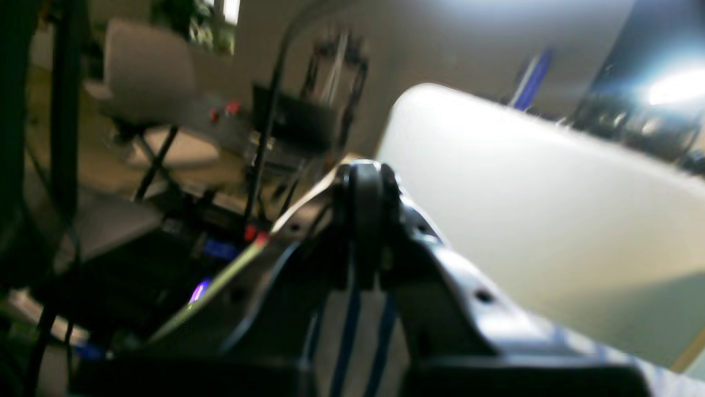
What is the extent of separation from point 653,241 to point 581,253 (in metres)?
0.122

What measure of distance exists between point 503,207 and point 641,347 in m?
0.436

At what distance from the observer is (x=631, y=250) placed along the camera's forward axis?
56.6 centimetres

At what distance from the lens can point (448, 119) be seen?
54.2 cm

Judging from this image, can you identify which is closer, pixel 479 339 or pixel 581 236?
pixel 479 339

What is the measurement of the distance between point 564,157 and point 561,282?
0.864 ft

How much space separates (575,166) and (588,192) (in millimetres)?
57

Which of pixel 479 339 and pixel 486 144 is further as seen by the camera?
pixel 486 144

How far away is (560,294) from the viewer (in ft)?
2.044

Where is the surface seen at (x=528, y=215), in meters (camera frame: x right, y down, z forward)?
(0.331, 0.028, 0.582)

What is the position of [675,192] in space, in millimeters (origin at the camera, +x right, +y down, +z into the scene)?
(565, -16, 522)

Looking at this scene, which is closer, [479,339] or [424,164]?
[479,339]

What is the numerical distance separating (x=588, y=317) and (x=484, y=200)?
1.128ft

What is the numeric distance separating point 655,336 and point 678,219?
0.858ft

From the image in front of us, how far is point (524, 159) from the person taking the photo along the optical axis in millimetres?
545

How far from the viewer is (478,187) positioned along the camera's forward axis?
579mm

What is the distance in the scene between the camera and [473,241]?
619 mm

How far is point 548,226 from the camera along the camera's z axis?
581mm

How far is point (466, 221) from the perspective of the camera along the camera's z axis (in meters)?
0.608

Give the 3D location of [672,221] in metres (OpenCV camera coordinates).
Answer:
(0.577, 0.037, 0.539)

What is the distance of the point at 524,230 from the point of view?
594 millimetres
